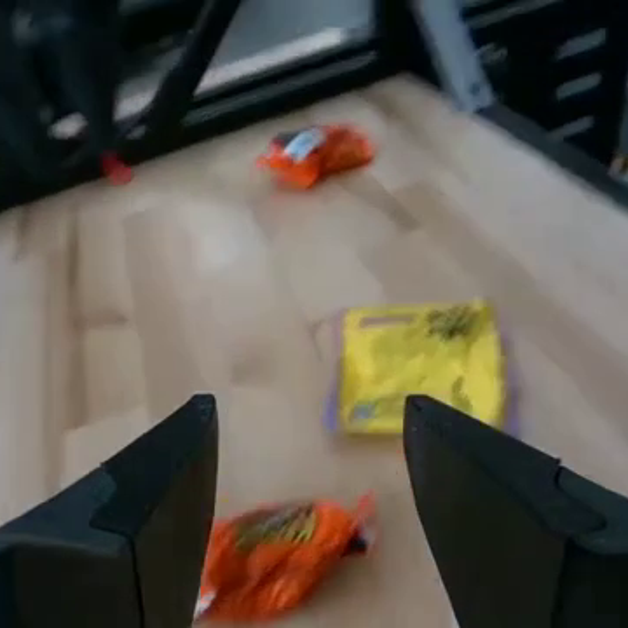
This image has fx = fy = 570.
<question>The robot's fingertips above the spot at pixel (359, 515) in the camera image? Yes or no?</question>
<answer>Yes.</answer>
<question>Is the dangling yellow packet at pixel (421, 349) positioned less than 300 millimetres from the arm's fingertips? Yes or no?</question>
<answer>Yes</answer>
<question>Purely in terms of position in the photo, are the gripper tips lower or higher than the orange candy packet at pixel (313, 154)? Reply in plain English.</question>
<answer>In the photo, the gripper tips appear lower than the orange candy packet at pixel (313, 154).</answer>
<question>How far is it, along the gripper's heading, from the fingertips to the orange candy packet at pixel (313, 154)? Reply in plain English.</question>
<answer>Moving straight along its axis, the tool tip reaches the level of the orange candy packet at pixel (313, 154) after 309 millimetres.</answer>
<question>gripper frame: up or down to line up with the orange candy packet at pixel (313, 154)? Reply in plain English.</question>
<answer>To aim directly at the orange candy packet at pixel (313, 154), the end effector must shift, in its own frame, up.</answer>
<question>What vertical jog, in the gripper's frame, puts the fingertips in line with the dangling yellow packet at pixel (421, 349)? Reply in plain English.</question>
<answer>The TCP, moving up or down in gripper coordinates to center on the dangling yellow packet at pixel (421, 349), needs to go 44 millimetres down.</answer>
